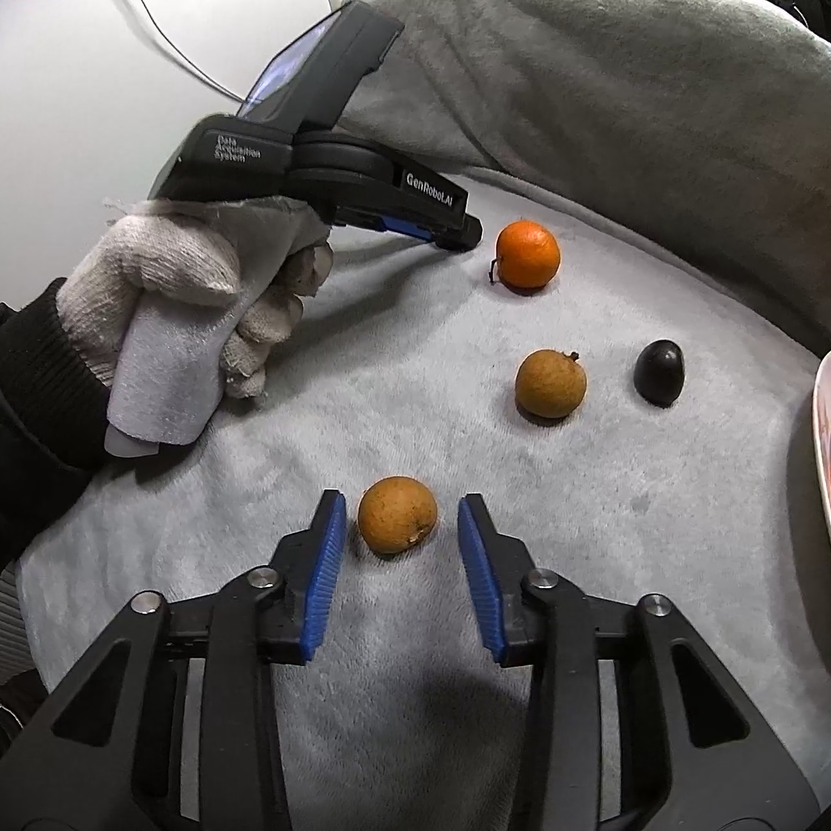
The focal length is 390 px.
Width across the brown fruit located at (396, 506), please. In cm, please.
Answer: 2.6 centimeters
